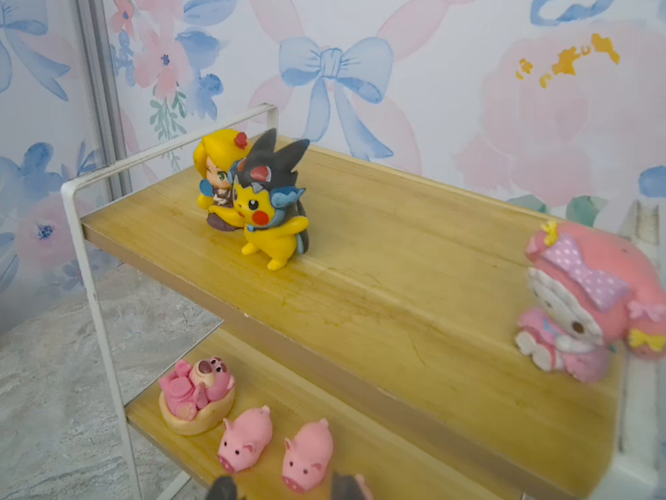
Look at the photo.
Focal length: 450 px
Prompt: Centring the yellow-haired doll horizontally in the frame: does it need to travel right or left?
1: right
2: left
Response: 1

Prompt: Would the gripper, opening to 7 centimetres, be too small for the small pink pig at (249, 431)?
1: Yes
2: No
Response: 2

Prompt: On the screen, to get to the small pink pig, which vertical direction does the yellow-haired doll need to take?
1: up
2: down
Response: 2

